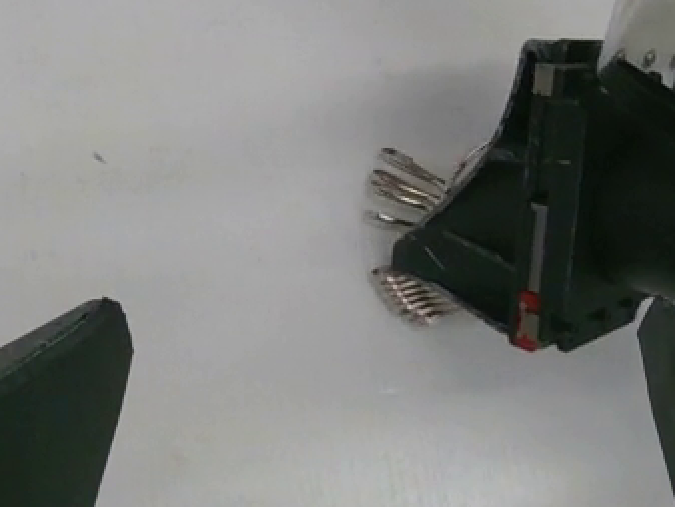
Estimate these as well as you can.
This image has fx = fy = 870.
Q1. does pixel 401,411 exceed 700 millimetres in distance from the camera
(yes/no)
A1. no

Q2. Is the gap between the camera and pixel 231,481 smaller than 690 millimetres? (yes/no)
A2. yes

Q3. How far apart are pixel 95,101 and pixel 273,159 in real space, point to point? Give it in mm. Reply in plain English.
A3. My estimate is 85 millimetres.

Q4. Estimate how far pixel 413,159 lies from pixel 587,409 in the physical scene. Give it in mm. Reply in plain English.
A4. approx 132 millimetres

